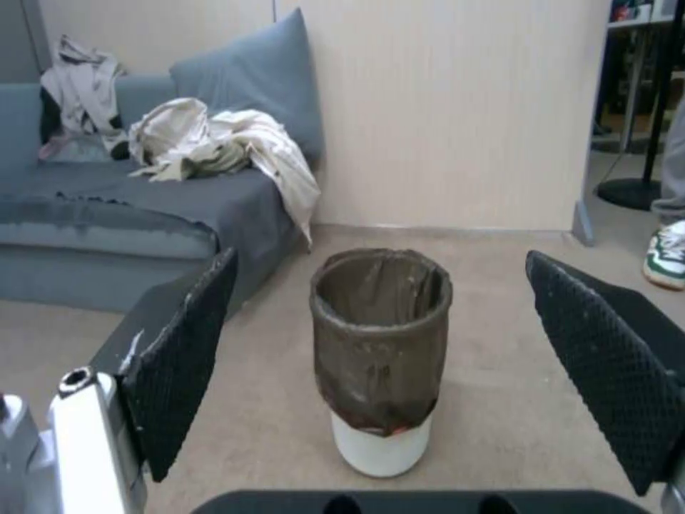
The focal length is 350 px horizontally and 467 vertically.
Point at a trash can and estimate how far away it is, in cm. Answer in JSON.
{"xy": [379, 302], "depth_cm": 75.9}
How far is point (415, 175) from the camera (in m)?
1.562
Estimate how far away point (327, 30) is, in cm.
146.6
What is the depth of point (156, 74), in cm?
160.2
